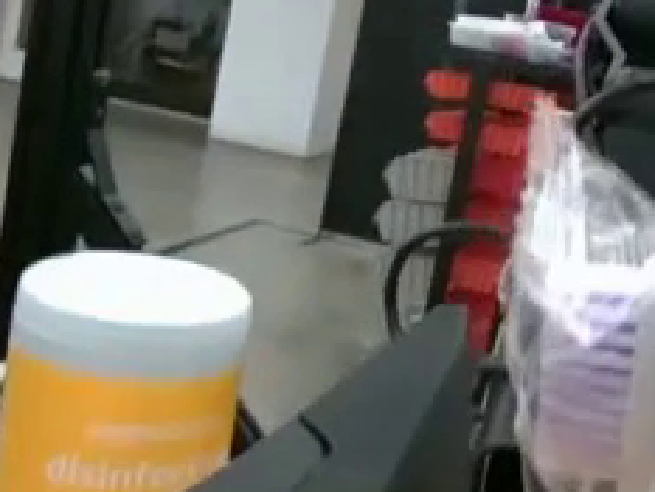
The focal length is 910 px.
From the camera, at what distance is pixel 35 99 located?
579 mm

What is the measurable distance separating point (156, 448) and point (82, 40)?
264 millimetres

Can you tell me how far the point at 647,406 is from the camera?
0.329 ft

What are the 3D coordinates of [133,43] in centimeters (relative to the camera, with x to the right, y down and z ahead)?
(-111.0, -120.4, 558.6)

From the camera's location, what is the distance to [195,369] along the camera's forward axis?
0.430 m

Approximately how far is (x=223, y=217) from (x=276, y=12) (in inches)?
50.76

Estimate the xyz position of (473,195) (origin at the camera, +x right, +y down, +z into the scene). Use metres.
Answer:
(0.435, -0.149, 2.642)

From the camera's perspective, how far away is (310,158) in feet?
17.784

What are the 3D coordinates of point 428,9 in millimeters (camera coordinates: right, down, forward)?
(544, -1258, 4749)

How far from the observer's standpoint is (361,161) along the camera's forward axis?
4.958 metres

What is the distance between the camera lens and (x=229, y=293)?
469 millimetres

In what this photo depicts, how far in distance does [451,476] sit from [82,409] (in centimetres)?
35.7

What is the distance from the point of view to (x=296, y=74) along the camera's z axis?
17.595ft

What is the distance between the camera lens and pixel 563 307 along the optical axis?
0.102 meters

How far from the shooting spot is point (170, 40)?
552.4 cm

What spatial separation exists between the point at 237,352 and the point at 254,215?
15.036 ft

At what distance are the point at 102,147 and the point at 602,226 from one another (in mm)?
520
